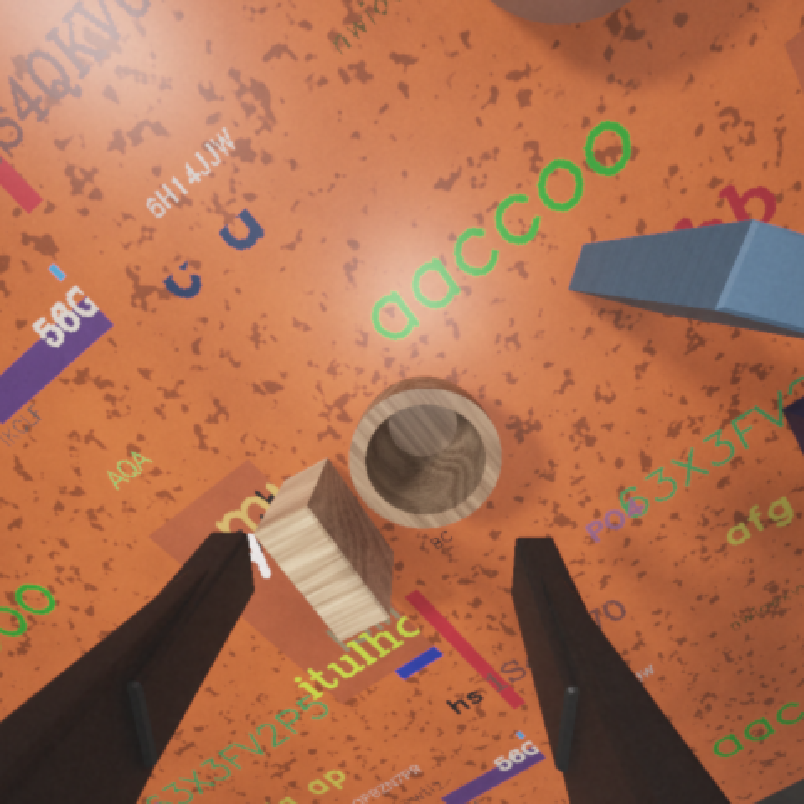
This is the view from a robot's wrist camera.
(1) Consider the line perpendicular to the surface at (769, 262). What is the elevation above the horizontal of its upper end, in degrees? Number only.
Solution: 90
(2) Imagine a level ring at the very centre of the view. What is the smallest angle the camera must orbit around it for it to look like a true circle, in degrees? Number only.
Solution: 17
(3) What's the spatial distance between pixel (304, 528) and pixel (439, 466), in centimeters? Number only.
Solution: 5.2
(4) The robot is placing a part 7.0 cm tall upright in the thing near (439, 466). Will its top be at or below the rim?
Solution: nope
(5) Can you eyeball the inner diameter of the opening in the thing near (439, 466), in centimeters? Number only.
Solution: 3.7
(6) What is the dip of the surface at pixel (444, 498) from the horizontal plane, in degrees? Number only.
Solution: 88
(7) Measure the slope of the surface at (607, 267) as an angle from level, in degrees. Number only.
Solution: 90
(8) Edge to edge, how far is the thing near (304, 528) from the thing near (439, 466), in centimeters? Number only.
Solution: 1.6
